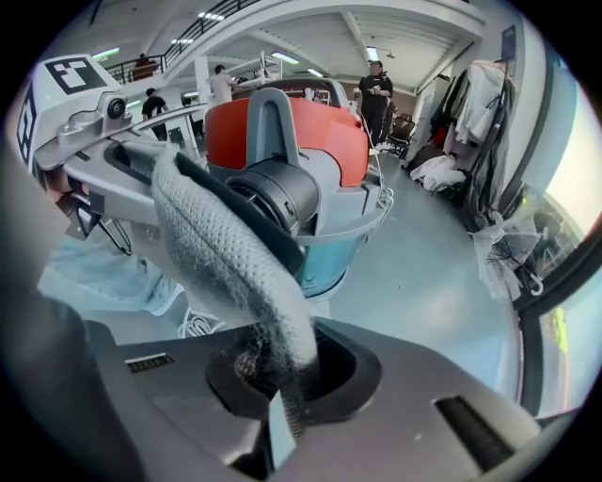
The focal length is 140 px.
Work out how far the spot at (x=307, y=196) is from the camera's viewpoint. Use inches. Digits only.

3.7

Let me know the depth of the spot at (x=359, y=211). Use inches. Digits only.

6.2

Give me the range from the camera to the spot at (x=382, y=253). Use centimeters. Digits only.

54.4

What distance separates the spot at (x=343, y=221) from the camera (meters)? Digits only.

0.154

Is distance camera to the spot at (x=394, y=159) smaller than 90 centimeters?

No.

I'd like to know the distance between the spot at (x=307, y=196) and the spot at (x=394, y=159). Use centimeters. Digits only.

247.0

